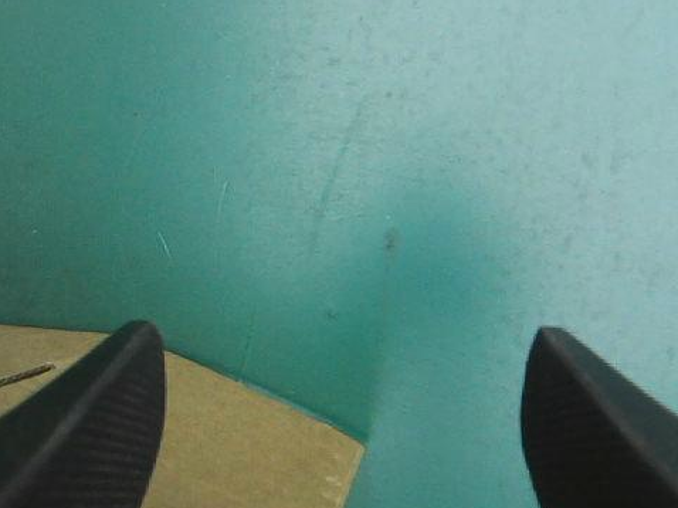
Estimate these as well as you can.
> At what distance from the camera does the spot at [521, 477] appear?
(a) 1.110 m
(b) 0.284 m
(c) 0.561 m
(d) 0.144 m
(b) 0.284 m
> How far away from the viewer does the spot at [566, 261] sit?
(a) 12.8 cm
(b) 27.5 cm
(b) 27.5 cm
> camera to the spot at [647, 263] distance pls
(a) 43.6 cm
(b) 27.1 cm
(b) 27.1 cm
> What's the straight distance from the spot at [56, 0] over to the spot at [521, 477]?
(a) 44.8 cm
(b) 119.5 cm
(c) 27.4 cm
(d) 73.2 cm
(c) 27.4 cm
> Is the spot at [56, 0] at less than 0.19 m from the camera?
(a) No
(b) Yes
(a) No
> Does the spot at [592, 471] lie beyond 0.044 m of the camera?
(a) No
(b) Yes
(b) Yes
